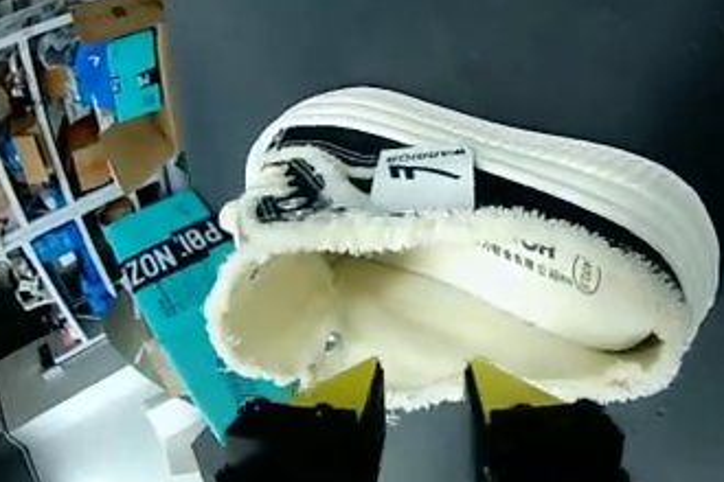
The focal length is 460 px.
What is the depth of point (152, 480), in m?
2.54
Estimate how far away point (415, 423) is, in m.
0.37
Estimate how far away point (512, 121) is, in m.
0.18
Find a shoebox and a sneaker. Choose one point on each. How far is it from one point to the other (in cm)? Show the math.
Shoebox: at (170, 248), depth ≈ 50.4 cm
Sneaker: at (481, 283), depth ≈ 18.4 cm
Offset across the image ≈ 33.0 cm
Depth offset = 50.4 − 18.4 = 32.0 cm
Straight-line distance = √(offset across the image² + depth offset²) = √(33.0² + 32.0²) = 46.0 cm
